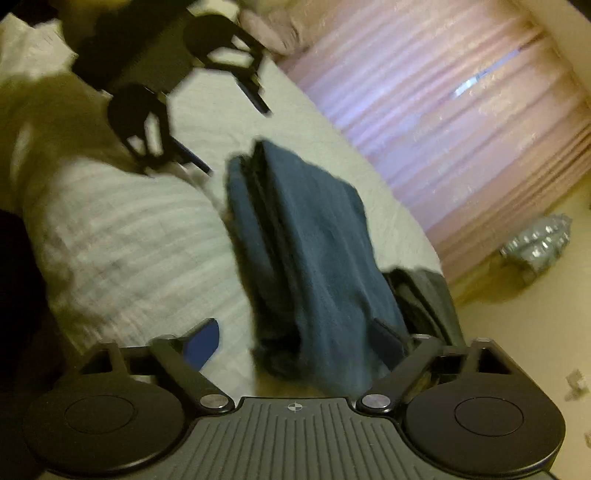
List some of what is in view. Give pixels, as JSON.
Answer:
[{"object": "jeans", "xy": [313, 259]}]

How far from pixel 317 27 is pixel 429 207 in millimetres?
1579

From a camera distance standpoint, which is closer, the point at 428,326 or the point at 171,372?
the point at 171,372

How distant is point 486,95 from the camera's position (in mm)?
1349

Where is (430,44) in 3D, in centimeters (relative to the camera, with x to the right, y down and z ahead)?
(96.3, -152.1, 135.0)

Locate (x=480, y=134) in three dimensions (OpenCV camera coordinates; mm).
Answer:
(1287, -858, 1465)

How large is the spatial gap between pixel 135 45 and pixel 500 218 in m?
2.14

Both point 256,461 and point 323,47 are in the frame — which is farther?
point 323,47

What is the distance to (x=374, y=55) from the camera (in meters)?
1.51

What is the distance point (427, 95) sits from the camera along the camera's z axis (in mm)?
1508

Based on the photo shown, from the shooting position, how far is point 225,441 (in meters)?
0.04

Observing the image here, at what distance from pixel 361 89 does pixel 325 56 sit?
37.1 centimetres

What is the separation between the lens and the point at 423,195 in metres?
1.75

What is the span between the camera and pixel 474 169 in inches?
61.24

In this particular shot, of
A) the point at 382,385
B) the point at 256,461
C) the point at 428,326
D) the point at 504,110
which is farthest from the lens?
the point at 504,110

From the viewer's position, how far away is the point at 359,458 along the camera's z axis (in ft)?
0.13

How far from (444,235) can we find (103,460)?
2065 millimetres

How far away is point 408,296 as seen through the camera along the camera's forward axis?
0.44m
